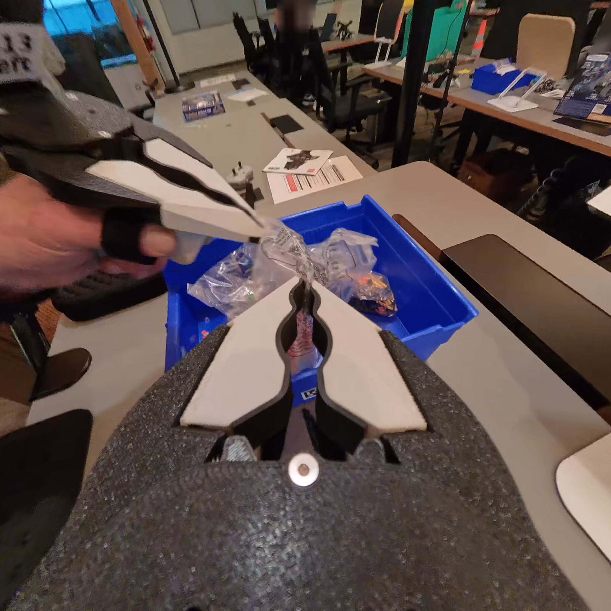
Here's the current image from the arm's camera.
### Which lies at a shorter distance from the camera: the bin @ (429, 281) or the spot at (56, 223)?
the spot at (56, 223)

### closer one? the crumpled bag @ (287, 251) / the spot at (497, 149)
the crumpled bag @ (287, 251)

### Which one is less deep in the scene, the spot at (215, 94) or the spot at (64, 579)?
the spot at (64, 579)

### which is deeper the spot at (303, 90) or the spot at (384, 350)
the spot at (303, 90)

### In this picture, how far from the camera is the spot at (102, 32), in millimeters?
roughly 4378 millimeters

### Any idea how far the crumpled bag @ (287, 251) is from the spot at (303, 90), in millimeters?
roughly 4714 millimeters

